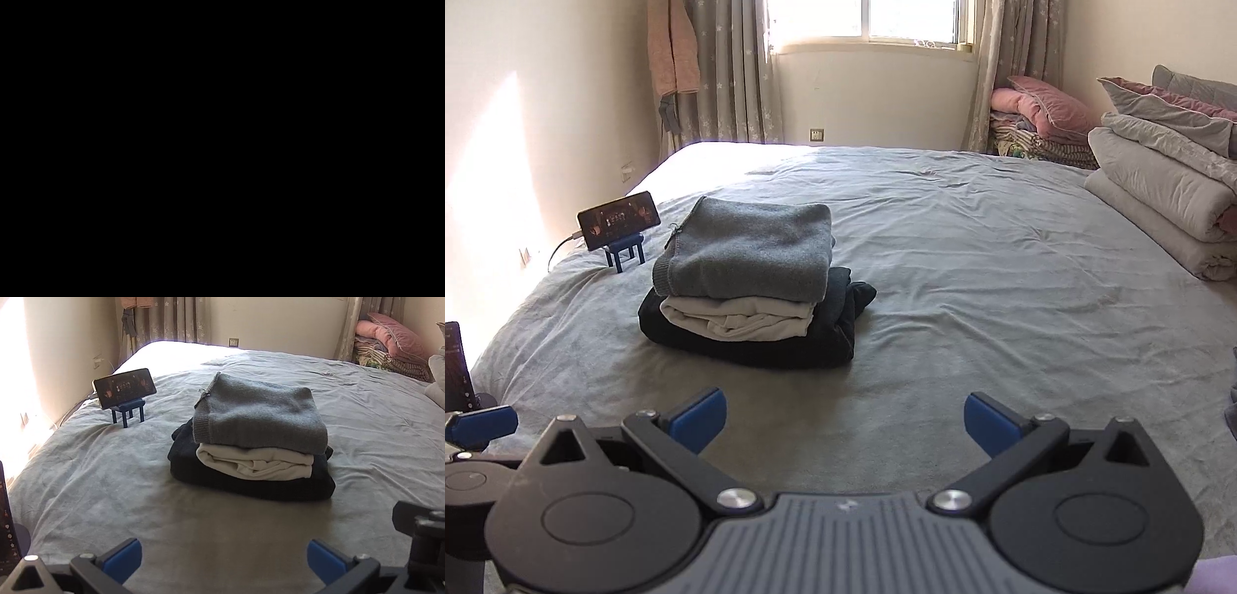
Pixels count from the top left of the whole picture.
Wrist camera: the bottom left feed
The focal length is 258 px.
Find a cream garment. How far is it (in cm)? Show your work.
Pixel: (254, 465)
Opposite edges: (200, 459), (311, 467)
Size in pixels = √((311 − 200)² + (467 − 459)²) = 111 px
True size ≈ 16.9 cm
Depth = focal length × true size / size in pixels = 258 × 16.9 / 111 = 39.3 cm
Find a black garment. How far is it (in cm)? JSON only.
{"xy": [250, 484], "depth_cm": 38.6}
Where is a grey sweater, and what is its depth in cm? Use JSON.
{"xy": [257, 415], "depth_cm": 35.5}
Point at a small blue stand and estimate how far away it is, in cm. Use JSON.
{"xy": [128, 405], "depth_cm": 56.0}
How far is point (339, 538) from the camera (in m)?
0.34
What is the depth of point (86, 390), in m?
1.63
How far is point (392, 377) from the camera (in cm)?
112.4
